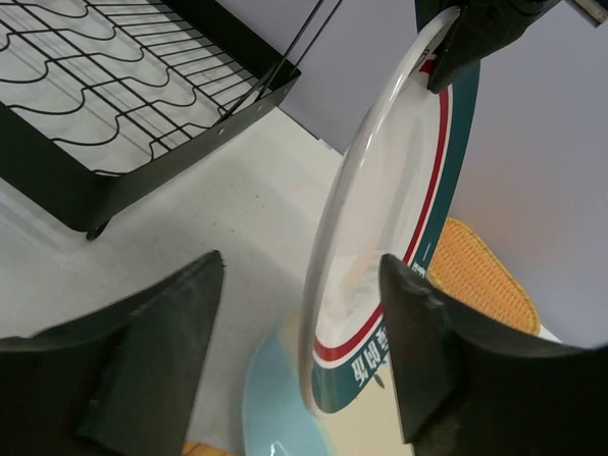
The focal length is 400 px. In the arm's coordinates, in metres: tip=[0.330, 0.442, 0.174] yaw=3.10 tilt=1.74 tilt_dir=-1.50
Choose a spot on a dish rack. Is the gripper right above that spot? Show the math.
Dish rack: pixel (123, 74)
Where the gripper would land: (298, 262)
Gap right in the picture ≈ -0.140 m
Gap up in the picture ≈ 0.285 m
Picture right, in the arm's axes = (cos(yaw), sin(yaw)) = (cos(3.10), sin(3.10)) = (-0.999, 0.042)
Picture up, in the arm's axes = (-sin(yaw), cos(yaw)) = (-0.042, -0.999)
Move = gap right × picture right + gap up × picture up = -0.140 × (-0.999, 0.042) + 0.285 × (-0.042, -0.999) = (0.128, -0.291) m
Target = tip + move = (0.330, 0.442) + (0.128, -0.291) = (0.458, 0.151) m
Distance to move = √(0.128² + (-0.291)²) = 0.318 m
Lined up (within 0.02 m)? 0.318 ≥ 0.02, so no
